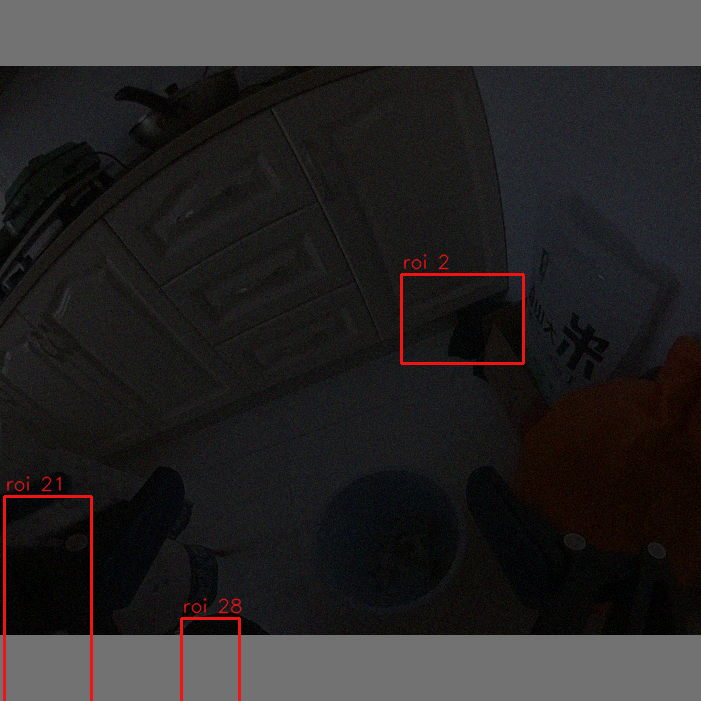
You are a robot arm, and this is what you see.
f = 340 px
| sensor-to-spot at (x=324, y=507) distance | 522 mm |
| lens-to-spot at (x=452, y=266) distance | 833 mm |
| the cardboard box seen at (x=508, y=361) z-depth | 676 mm |
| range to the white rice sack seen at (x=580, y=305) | 418 mm |
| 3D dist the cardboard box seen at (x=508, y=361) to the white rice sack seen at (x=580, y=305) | 273 mm |
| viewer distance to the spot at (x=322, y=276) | 770 mm |
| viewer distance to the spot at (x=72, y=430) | 913 mm |
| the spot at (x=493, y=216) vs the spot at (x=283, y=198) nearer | the spot at (x=283, y=198) |
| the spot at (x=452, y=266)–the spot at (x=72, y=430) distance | 1363 mm |
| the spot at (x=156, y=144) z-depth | 624 mm |
